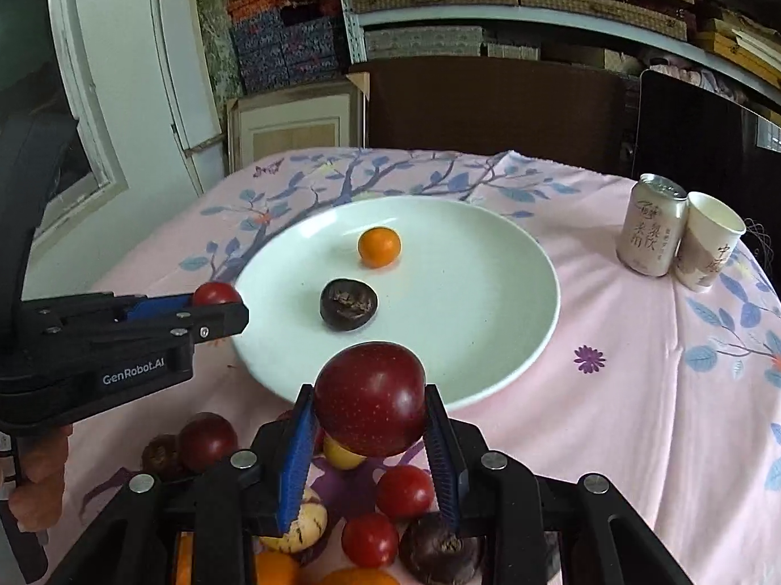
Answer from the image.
Question: Looking at the picture, what's the actual width of the big dark red plum @ (371, 398)?
Answer: Width-wise, the big dark red plum @ (371, 398) comes in at 1.4 inches.

Question: Looking at this photo, what's the depth of the big dark red plum @ (371, 398)?
Answer: The image puts the big dark red plum @ (371, 398) at a depth of 4.0 inches.

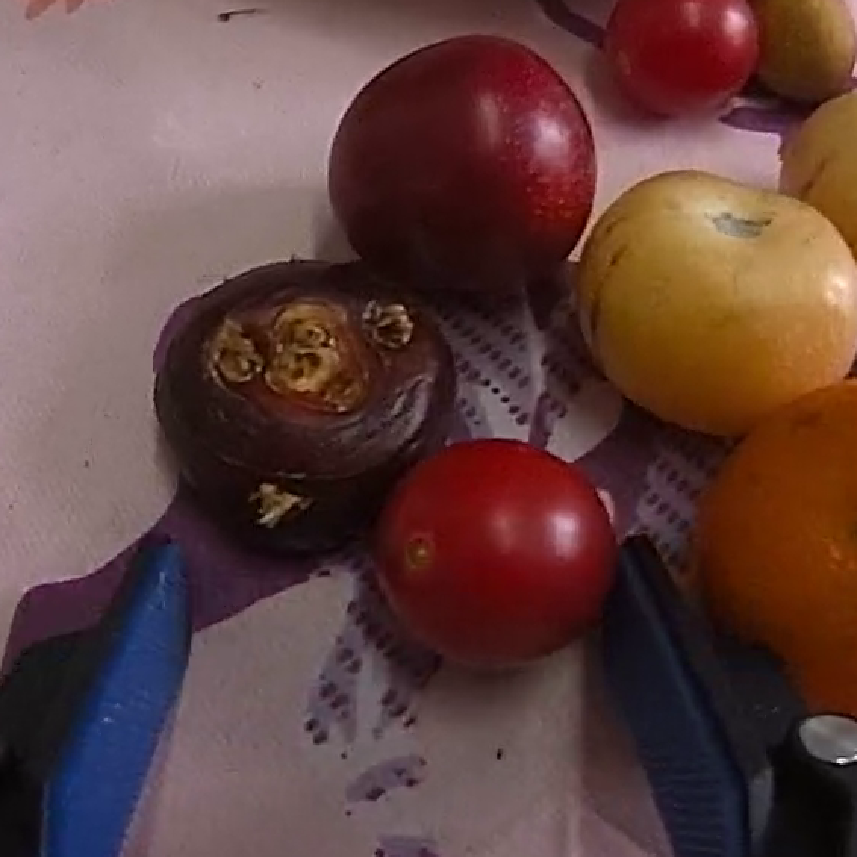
Question: Looking at the picture, what's the actual width of the red cherry tomato @ (497, 548)?
Answer: Width-wise, the red cherry tomato @ (497, 548) comes in at 1.1 inches.

Question: Looking at this photo, what's the depth of the red cherry tomato @ (497, 548)?
Answer: The image puts the red cherry tomato @ (497, 548) at a depth of 4.1 inches.

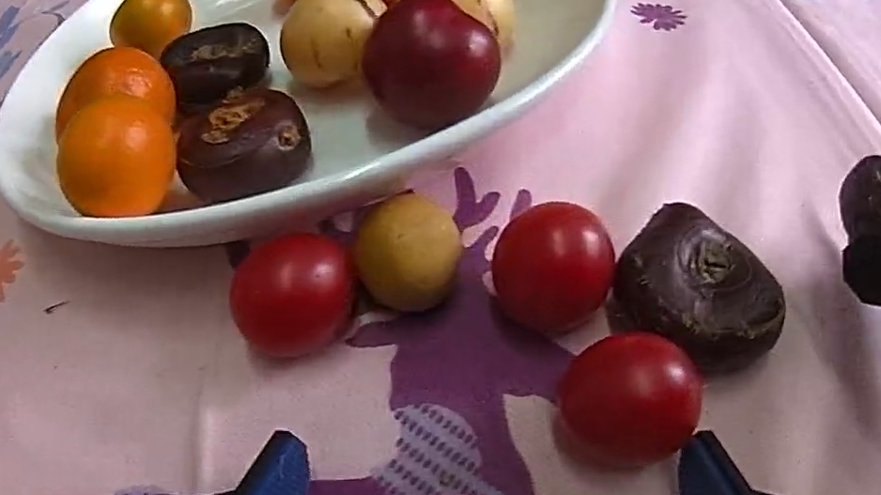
Question: Looking at the picture, what's the actual width of the red tomato @ (629, 396)?
Answer: Width-wise, the red tomato @ (629, 396) comes in at 1.2 inches.

Question: Looking at this photo, what's the depth of the dark fruit @ (698, 282)?
Answer: The image puts the dark fruit @ (698, 282) at a depth of 5.1 inches.

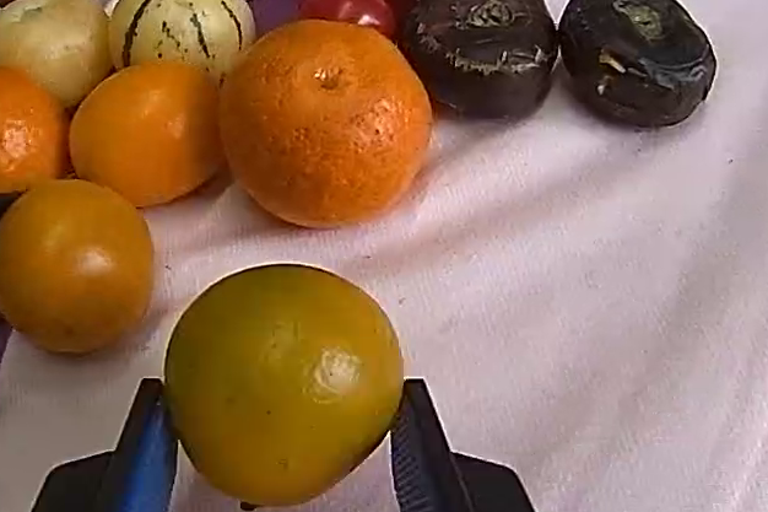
Question: Looking at the picture, what's the actual width of the greenish orange @ (282, 400)?
Answer: Width-wise, the greenish orange @ (282, 400) comes in at 1.5 inches.

Question: Looking at this photo, what's the depth of the greenish orange @ (282, 400)?
Answer: The image puts the greenish orange @ (282, 400) at a depth of 4.1 inches.

